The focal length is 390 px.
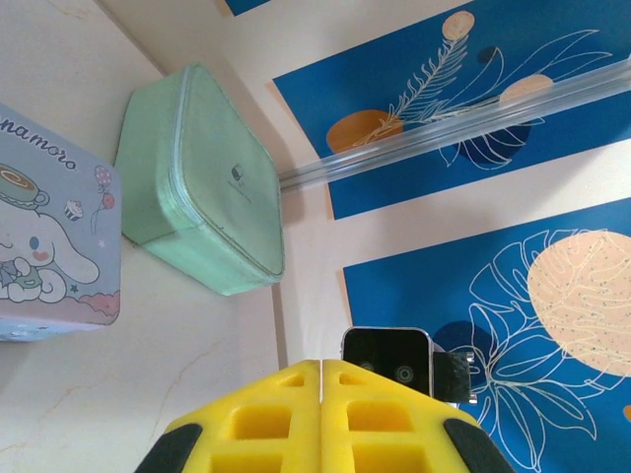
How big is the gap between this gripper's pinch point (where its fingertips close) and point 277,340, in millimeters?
667

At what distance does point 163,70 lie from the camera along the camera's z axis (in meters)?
0.590

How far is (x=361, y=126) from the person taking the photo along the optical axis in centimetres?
79.5

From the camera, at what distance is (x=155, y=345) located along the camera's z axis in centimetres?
40.6

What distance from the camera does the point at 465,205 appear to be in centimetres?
76.7

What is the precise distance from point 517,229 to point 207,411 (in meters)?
0.762

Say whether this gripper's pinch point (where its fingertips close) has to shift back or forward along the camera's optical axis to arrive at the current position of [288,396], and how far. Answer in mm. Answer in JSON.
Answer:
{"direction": "back", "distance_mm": 21}

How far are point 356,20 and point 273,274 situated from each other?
0.399 m

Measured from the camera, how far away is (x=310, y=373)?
0.082 m

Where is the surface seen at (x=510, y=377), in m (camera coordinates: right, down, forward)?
(0.320, 0.237, 0.635)

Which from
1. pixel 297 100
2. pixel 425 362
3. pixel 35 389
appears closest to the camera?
pixel 425 362

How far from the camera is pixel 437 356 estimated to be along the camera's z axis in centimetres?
18.0

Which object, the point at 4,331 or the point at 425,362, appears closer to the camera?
the point at 425,362

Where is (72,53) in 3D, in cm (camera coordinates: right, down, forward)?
(-25.8, -19.1, 40.5)

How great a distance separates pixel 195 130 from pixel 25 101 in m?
0.152

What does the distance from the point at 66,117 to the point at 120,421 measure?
11.43 inches

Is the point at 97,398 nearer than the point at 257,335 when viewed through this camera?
Yes

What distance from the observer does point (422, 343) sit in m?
0.183

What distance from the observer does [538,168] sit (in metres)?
0.746

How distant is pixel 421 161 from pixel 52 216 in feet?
2.368

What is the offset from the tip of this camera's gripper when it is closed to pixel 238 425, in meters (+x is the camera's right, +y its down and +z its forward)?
(-0.016, -0.001, -0.025)

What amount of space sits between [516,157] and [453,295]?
308mm

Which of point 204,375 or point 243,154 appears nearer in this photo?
point 204,375

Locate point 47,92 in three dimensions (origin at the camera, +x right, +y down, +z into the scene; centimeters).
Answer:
(-25.3, -13.4, 36.1)

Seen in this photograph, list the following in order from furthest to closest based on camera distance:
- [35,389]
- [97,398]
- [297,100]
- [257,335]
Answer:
[297,100] → [257,335] → [97,398] → [35,389]

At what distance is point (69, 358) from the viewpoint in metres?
0.311

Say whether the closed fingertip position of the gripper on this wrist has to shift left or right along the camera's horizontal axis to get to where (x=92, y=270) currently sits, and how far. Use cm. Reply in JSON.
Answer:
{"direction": "left", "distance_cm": 15.5}
